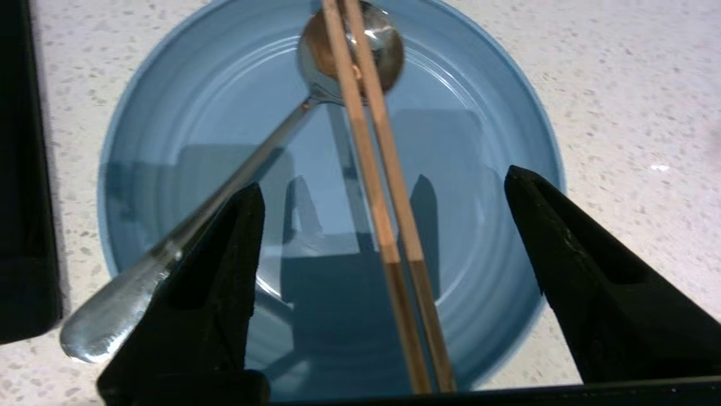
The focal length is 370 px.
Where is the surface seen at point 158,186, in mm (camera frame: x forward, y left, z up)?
(177, 99, 11)

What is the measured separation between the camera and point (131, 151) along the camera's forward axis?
0.170 meters

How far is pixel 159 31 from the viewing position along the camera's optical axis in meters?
0.199

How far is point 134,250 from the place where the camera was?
16.4cm

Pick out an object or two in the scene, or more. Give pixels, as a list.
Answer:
- silver spoon (226, 186)

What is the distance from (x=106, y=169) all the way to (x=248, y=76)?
8.2 centimetres

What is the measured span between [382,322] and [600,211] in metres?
0.149

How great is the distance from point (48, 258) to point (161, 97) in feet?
0.294

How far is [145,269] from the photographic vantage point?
0.153 m

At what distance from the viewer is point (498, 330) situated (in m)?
0.175

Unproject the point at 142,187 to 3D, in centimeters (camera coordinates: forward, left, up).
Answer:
(17.3, 10.4, 1.0)

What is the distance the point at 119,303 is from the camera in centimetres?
14.9

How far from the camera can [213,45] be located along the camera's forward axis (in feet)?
0.599

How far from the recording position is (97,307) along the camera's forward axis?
0.485 feet

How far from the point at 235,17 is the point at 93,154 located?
9.9 centimetres

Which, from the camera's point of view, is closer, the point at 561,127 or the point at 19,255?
the point at 19,255
